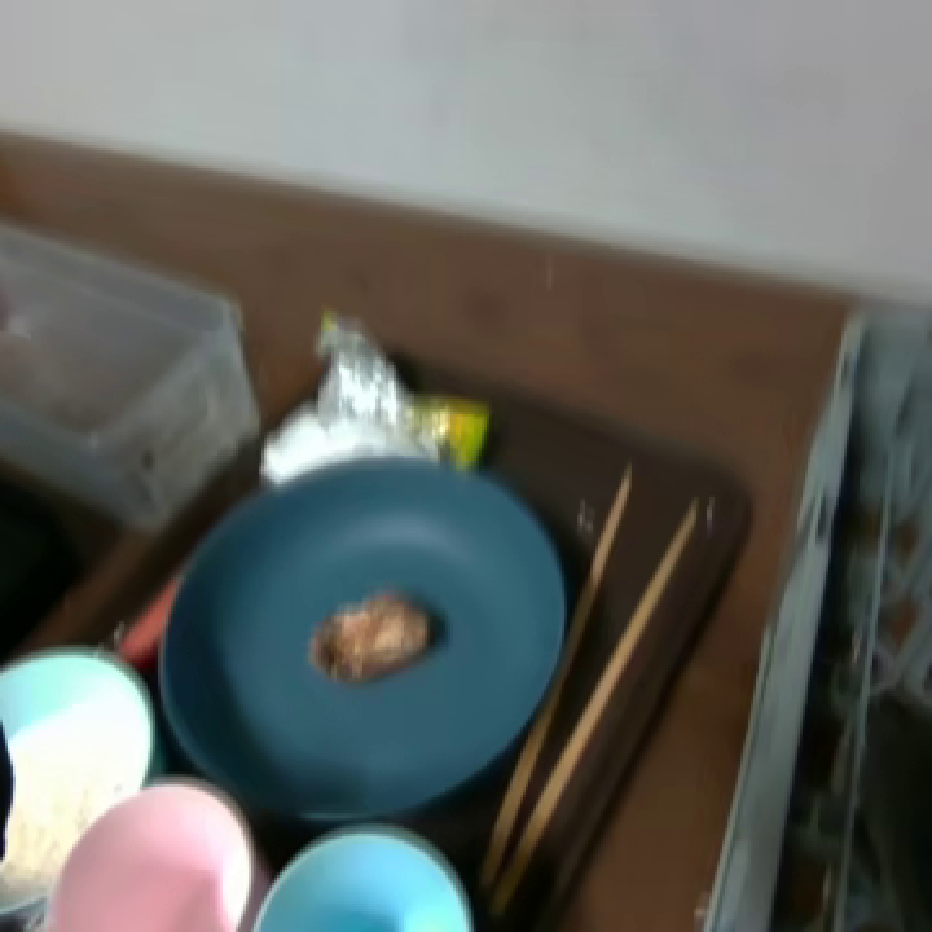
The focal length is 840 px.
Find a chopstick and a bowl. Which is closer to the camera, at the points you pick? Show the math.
Chopstick: pixel (684, 532), depth ≈ 47.4 cm
Bowl: pixel (368, 881), depth ≈ 30.8 cm
Depths: 30.8 < 47.4
Answer: bowl
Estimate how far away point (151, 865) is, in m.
0.332
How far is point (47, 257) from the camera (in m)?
0.612
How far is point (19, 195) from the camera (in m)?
0.868
